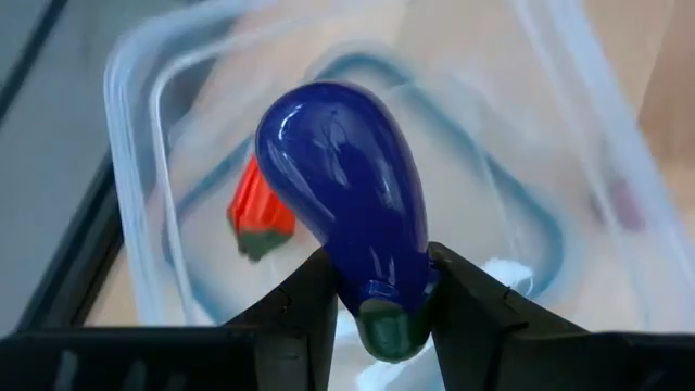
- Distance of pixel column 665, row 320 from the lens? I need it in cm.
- approximately 16.8 centimeters
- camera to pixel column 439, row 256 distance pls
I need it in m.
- approximately 0.093 meters
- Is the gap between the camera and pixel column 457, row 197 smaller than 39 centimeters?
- yes
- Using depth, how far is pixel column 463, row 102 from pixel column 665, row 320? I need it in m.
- approximately 0.145 meters
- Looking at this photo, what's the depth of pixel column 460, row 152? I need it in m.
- approximately 0.185 meters
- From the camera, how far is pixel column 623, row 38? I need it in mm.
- approximately 192 millimeters
